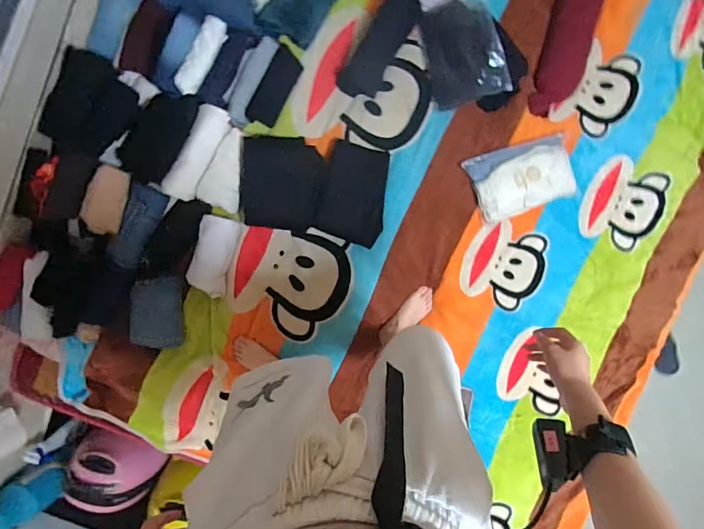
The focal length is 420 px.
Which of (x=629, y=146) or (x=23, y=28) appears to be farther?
(x=629, y=146)

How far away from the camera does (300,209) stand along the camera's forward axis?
1.256 metres

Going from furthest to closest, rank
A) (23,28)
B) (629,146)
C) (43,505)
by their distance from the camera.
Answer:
(43,505) > (629,146) > (23,28)

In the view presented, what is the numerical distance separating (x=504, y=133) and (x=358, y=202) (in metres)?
0.474

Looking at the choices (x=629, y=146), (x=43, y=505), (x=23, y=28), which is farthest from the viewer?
(x=43, y=505)

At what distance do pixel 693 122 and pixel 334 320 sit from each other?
118.7cm

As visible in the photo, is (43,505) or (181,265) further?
(43,505)

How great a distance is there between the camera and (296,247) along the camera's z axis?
1280mm

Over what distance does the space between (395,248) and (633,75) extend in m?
0.822

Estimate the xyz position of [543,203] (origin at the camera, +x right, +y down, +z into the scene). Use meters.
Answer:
(0.560, -0.176, 1.223)

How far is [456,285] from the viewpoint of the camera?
4.215ft

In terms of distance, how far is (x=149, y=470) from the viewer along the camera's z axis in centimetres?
154.7

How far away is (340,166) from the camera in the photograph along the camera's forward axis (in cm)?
123.6

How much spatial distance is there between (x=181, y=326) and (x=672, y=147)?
1553 mm

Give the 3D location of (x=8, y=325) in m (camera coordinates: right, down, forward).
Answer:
(-0.977, 0.173, 1.204)

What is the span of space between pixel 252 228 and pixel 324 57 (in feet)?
1.758

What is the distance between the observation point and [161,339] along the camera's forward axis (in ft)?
4.242

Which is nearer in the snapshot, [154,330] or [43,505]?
[154,330]

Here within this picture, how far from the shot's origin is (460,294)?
4.212 ft

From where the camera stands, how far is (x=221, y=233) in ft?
4.090

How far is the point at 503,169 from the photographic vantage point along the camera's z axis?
119.0 centimetres

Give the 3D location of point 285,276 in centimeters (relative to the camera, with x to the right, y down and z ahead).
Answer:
(-20.5, 3.8, 129.1)

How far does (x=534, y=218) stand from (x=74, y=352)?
145.4 centimetres
